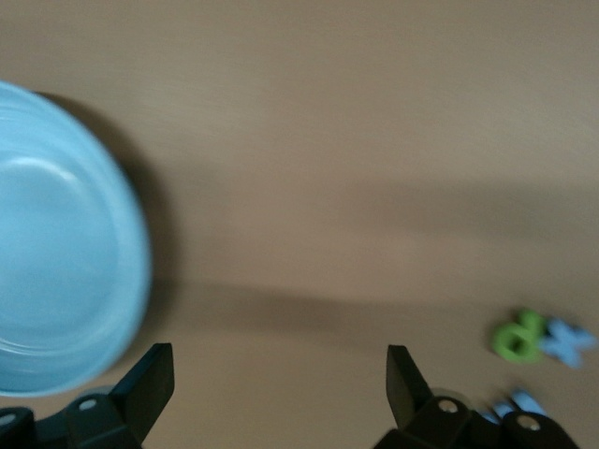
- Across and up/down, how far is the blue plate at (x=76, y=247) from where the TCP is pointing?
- 5.4 in left, 1.7 in up
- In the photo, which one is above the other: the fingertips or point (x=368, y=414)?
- the fingertips
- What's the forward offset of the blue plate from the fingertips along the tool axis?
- 2.9 in
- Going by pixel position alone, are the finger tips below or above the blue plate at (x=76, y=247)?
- below
